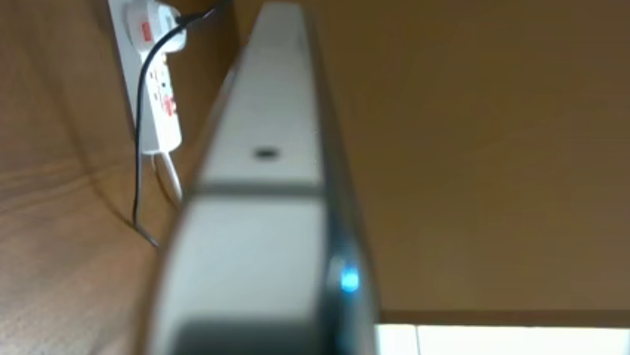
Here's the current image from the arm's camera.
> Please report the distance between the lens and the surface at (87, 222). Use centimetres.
40.8
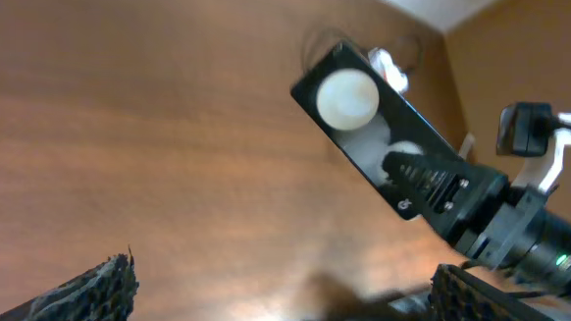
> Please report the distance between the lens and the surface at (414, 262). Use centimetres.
65.8
